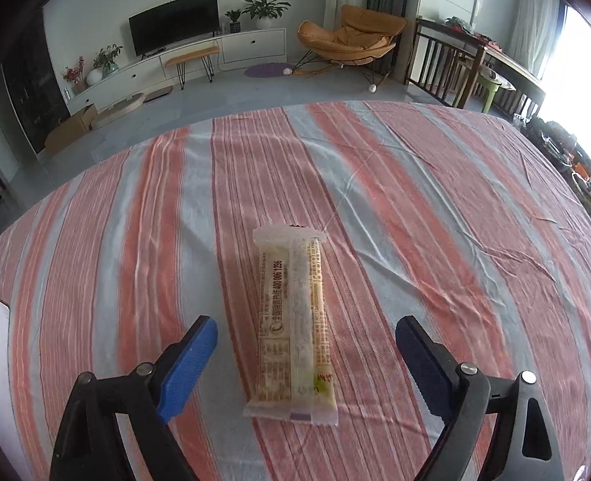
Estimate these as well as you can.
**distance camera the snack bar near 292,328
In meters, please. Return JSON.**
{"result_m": 0.105}

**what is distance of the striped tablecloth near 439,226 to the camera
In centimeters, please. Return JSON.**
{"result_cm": 15.7}

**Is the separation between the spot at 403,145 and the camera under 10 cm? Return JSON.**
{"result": false}

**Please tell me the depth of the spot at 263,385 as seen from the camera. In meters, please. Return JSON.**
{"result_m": 0.091}

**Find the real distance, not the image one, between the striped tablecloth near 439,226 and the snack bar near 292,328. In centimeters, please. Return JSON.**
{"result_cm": 13.1}

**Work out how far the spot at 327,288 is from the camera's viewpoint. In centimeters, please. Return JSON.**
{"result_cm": 13.2}

